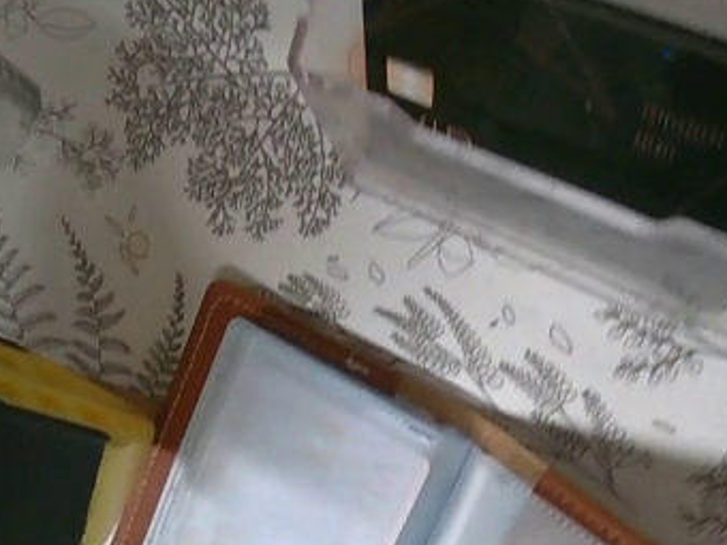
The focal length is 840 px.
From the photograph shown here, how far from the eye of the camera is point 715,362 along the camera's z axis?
0.567 ft

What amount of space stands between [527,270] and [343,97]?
0.207 ft

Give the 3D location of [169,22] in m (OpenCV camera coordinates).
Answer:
(-0.052, -0.067, 0.231)

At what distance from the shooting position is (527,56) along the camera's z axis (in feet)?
0.495

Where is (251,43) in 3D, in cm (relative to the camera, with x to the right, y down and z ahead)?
(-2.9, -5.9, 22.1)

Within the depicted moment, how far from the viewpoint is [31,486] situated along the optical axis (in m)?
0.168

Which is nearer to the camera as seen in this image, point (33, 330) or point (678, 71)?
point (678, 71)

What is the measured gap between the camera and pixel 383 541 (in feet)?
0.621

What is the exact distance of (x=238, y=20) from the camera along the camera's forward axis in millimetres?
222

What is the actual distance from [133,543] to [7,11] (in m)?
0.159

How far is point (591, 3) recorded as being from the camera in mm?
139

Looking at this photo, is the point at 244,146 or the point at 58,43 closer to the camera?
the point at 244,146

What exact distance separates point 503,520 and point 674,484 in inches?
1.50

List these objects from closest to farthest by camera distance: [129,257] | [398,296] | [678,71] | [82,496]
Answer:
[678,71] < [82,496] < [398,296] < [129,257]

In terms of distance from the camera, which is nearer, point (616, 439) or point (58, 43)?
point (616, 439)

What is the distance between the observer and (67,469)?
17.3 centimetres

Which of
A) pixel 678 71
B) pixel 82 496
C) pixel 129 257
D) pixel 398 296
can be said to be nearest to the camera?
pixel 678 71

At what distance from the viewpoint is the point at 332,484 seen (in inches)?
7.66

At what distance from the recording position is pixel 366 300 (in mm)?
206

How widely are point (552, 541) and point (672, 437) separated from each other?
0.115 ft

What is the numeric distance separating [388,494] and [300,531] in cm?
2.5

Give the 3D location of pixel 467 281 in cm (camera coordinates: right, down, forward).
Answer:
(2.4, 0.2, 19.6)

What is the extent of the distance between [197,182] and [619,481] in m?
0.131
